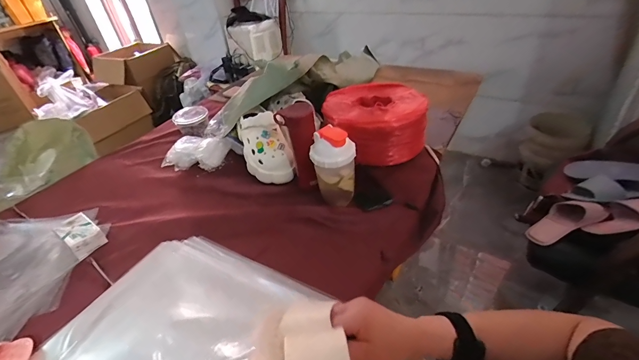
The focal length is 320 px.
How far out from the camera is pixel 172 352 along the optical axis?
1.691ft

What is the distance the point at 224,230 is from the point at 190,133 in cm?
50.2

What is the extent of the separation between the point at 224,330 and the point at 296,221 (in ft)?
0.91

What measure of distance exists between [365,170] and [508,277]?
3.077 feet

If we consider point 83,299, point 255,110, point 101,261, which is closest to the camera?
point 83,299

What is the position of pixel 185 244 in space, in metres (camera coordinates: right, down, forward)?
(-0.293, 0.141, 0.700)

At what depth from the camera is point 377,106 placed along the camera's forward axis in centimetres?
88.0

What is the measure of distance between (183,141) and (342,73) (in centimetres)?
76.1

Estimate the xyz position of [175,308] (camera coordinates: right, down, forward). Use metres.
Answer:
(-0.261, 0.234, 0.584)

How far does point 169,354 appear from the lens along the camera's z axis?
1.686 ft

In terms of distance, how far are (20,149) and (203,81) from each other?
5.249 feet

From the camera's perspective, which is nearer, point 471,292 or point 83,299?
point 83,299

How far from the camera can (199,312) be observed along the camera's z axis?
572 millimetres

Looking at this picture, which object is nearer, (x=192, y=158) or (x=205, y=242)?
(x=205, y=242)

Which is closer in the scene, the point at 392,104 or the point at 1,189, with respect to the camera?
the point at 392,104

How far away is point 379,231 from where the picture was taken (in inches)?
28.64

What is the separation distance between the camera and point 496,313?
42.9cm

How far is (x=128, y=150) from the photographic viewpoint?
118.5cm

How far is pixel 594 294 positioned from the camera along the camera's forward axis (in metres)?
0.88

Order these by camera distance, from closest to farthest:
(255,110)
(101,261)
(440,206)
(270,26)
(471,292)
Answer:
(101,261) → (440,206) → (255,110) → (471,292) → (270,26)

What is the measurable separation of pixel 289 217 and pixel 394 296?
84.8 centimetres

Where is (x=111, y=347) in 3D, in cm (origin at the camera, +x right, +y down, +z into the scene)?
(-34.3, 27.6, 52.8)

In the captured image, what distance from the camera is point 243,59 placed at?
7.540 feet
